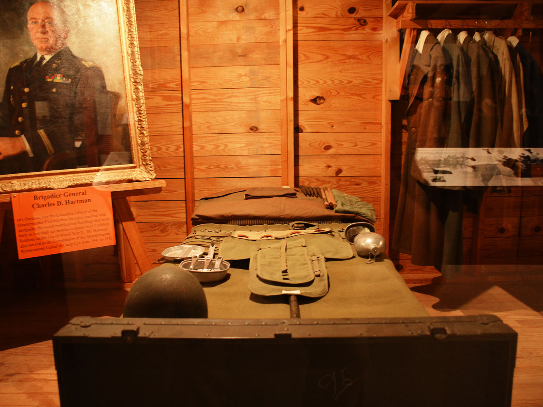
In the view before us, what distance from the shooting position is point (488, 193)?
2.82m

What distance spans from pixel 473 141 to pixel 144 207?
2286 millimetres

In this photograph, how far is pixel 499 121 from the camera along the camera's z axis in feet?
7.57

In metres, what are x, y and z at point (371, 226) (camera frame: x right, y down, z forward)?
(0.53, 0.12, 2.16)

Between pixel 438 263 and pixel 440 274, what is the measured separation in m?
0.52

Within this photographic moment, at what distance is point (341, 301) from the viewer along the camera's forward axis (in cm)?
147

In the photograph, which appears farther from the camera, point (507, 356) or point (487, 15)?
point (487, 15)

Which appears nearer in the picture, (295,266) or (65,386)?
(65,386)

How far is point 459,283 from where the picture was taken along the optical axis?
9.04 ft

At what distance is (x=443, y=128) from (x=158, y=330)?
2.07 meters

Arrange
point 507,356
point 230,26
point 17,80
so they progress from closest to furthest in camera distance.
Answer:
point 507,356, point 17,80, point 230,26

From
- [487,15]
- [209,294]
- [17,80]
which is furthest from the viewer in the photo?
[487,15]

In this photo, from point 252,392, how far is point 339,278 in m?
0.77

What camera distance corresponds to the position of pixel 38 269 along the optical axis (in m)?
2.87

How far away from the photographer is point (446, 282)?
286 cm

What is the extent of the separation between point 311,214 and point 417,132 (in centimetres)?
96

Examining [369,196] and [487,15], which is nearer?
[487,15]

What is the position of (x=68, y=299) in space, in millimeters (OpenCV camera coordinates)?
(-1401, 663, 2769)

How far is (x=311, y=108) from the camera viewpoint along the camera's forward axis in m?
2.98

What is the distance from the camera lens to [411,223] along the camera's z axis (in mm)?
2713

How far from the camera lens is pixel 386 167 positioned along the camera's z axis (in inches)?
116

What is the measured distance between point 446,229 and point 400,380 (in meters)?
1.82

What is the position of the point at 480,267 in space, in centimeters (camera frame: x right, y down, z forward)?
(149, 46, 288)
